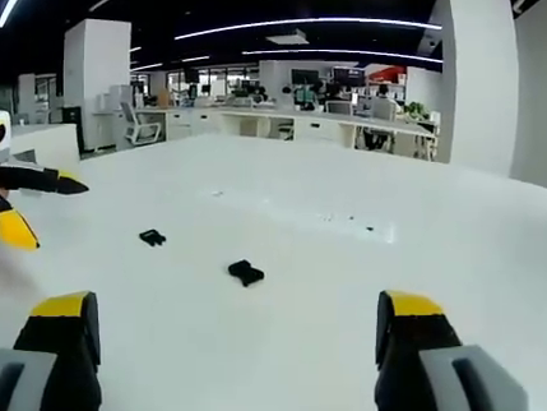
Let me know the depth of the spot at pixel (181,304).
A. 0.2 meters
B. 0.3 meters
A. 0.2 meters
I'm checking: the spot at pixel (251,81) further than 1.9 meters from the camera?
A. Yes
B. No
A. Yes
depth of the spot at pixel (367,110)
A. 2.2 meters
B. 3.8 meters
B. 3.8 meters
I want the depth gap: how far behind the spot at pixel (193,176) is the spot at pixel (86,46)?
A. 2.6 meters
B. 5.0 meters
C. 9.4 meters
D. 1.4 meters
A. 2.6 meters
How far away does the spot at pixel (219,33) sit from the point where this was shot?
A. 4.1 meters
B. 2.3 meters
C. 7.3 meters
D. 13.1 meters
A. 4.1 meters
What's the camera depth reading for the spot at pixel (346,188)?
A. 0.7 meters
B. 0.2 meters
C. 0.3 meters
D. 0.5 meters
D. 0.5 meters
